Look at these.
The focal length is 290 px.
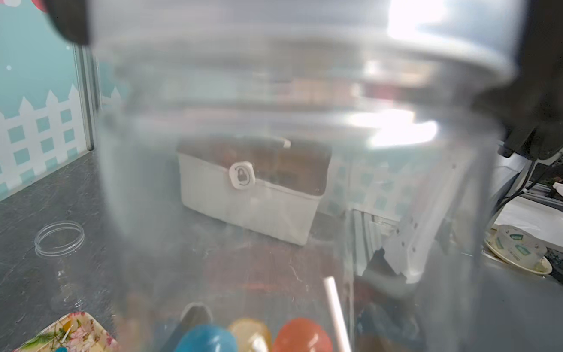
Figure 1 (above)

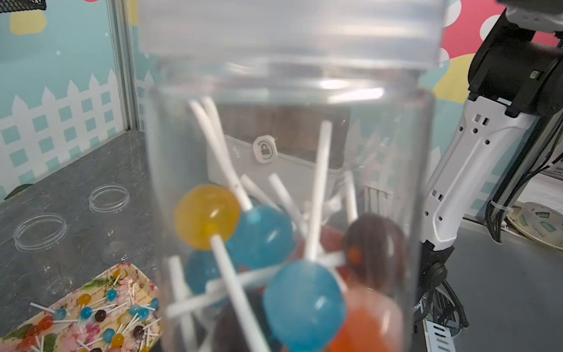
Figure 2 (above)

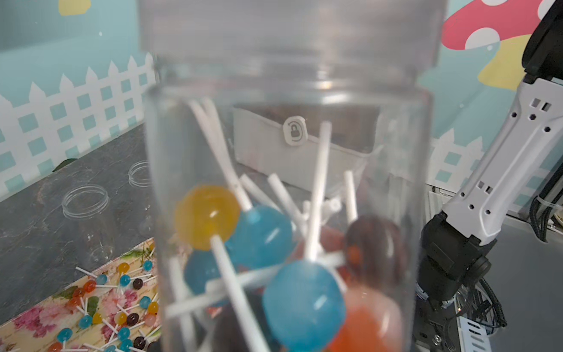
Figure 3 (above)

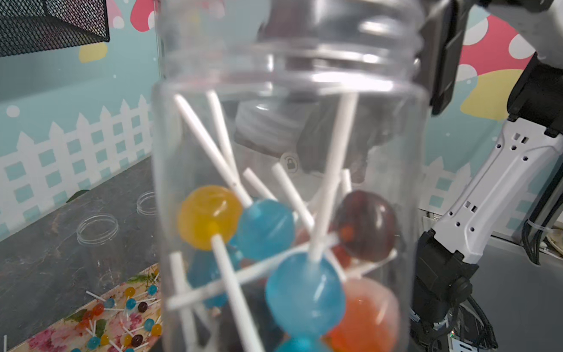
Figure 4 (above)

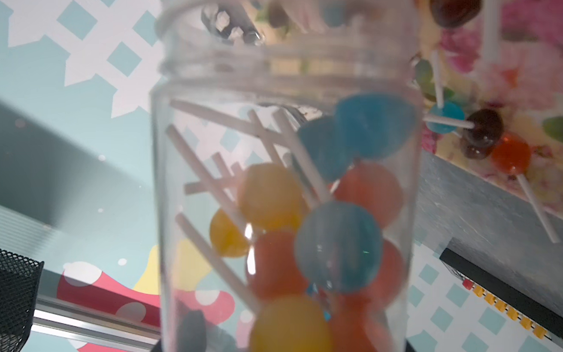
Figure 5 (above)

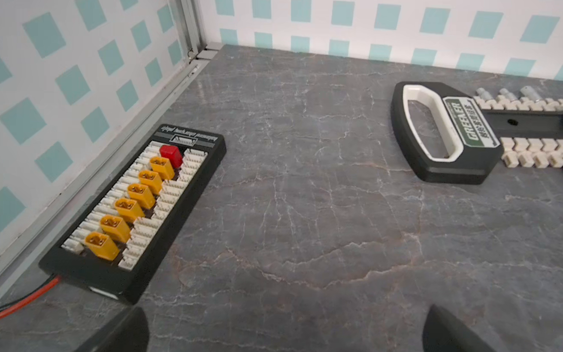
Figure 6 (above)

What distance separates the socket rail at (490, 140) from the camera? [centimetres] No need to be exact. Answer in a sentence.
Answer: The range from the camera to the socket rail at (490, 140) is 25 centimeters.
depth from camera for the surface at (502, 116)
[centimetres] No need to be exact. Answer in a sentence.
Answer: The estimated depth of the surface at (502, 116) from the camera is 28 centimeters.
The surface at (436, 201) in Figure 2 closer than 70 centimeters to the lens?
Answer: Yes.
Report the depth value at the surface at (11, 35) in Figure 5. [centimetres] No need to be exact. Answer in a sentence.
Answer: The estimated depth of the surface at (11, 35) in Figure 5 from the camera is 32 centimeters.
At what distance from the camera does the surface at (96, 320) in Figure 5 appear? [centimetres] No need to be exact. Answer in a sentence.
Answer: The camera is separated from the surface at (96, 320) in Figure 5 by 44 centimeters.
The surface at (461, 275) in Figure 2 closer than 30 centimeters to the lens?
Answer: No.
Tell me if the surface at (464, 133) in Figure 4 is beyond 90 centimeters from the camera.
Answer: No.
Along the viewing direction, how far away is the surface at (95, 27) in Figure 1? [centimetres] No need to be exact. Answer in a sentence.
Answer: The surface at (95, 27) in Figure 1 sits 9 centimeters from the camera.
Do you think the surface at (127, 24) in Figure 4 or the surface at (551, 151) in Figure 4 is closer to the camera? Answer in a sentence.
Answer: Of the surface at (127, 24) in Figure 4 and the surface at (551, 151) in Figure 4, the shallower in depth is the surface at (551, 151) in Figure 4.
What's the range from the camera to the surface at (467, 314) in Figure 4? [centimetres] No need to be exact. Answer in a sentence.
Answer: Relative to the camera, the surface at (467, 314) in Figure 4 sits at a depth of 52 centimeters.
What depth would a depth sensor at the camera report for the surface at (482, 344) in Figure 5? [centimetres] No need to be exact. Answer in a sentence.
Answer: The camera is separated from the surface at (482, 344) in Figure 5 by 49 centimeters.
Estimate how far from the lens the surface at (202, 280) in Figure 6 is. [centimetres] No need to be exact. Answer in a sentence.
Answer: The distance between the camera and the surface at (202, 280) in Figure 6 comes out to 20 centimeters.
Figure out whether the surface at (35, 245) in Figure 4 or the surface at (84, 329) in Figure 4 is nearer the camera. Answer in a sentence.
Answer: In the comparison between the surface at (84, 329) in Figure 4 and the surface at (35, 245) in Figure 4, the closer to the camera is the surface at (84, 329) in Figure 4.
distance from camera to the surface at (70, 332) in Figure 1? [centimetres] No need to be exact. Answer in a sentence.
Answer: The surface at (70, 332) in Figure 1 lies at roughly 40 centimeters from the camera.
